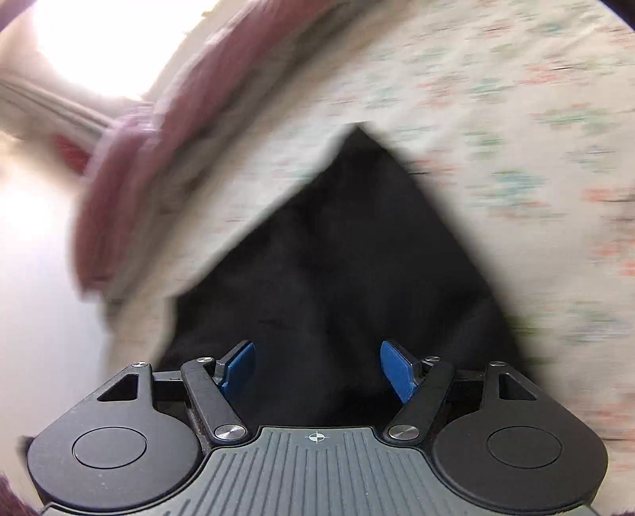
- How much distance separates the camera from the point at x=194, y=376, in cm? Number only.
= 7.9
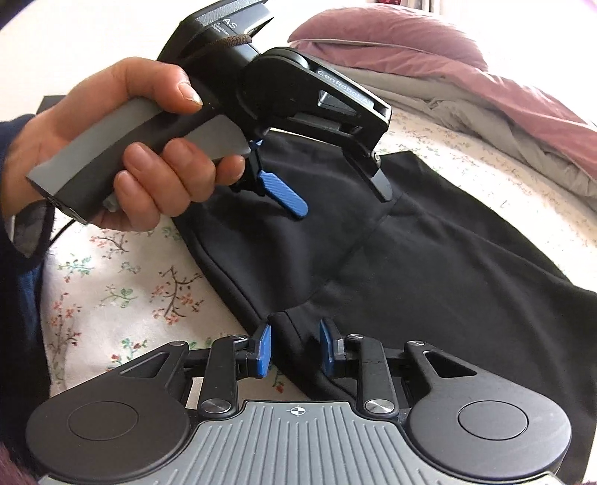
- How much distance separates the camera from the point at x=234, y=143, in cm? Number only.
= 15.7
